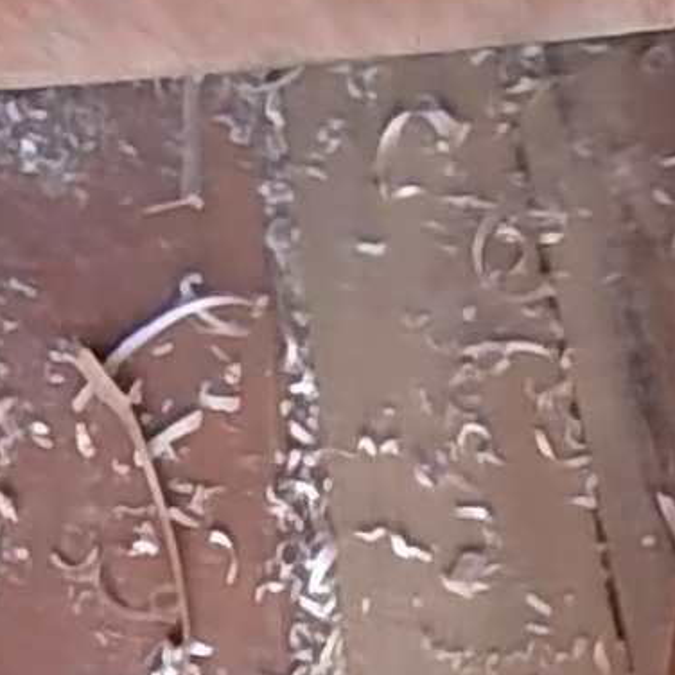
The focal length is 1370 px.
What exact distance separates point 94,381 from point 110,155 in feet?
0.291

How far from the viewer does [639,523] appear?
44.7 cm

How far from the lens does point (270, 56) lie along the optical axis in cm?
29.3

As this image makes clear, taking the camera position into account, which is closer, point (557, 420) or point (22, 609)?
point (22, 609)

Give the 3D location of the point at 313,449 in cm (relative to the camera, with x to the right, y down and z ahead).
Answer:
(-0.8, 3.6, 44.1)

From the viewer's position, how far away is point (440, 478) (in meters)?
0.439

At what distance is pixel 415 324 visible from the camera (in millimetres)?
460

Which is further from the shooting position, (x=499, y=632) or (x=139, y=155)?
(x=139, y=155)

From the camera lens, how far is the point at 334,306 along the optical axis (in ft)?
1.512

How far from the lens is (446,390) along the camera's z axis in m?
0.452

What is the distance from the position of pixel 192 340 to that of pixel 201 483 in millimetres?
50

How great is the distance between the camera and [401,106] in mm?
494

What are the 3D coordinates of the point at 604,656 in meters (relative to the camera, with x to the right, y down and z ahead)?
(0.081, 0.097, 0.428)

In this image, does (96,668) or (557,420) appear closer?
(96,668)

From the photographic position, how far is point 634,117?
0.508m

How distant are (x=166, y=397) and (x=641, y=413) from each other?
158 mm

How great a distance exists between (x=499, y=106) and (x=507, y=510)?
0.155 meters

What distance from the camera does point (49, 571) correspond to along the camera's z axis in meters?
0.418

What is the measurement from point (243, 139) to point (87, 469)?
0.134 m

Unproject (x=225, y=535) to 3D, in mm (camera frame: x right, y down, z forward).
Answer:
(-35, 62, 426)

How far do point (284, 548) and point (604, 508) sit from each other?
0.344 ft
